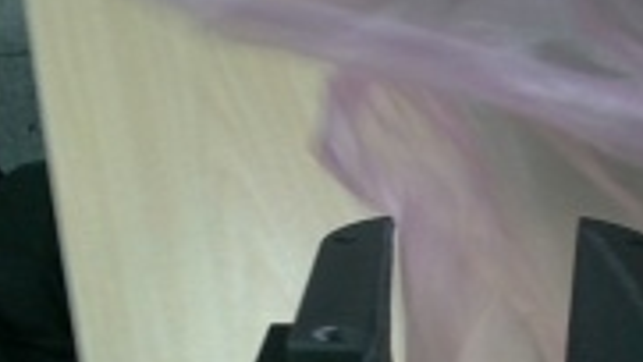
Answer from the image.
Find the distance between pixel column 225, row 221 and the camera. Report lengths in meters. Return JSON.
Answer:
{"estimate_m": 0.291}
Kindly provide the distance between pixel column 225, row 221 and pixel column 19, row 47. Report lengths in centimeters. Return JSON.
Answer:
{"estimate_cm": 132.5}
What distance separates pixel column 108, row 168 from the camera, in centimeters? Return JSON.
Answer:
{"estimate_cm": 32.3}
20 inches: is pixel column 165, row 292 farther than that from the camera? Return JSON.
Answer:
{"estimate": false}
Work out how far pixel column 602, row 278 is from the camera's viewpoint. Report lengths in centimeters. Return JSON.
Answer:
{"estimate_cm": 9.0}
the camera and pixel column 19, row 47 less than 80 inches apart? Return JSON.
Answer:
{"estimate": true}
